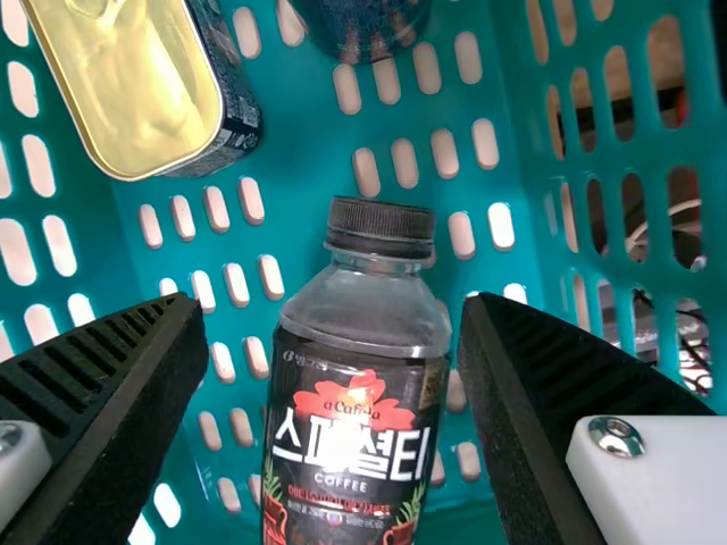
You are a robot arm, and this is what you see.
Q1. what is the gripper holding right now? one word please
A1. nothing

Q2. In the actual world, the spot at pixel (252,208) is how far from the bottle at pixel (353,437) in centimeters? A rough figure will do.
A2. Approx. 12 centimetres.

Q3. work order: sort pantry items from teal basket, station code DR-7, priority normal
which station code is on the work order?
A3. the station code is DR-7.

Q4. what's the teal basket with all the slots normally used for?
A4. it's used for holding and carrying things.

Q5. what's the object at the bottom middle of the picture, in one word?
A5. bottle

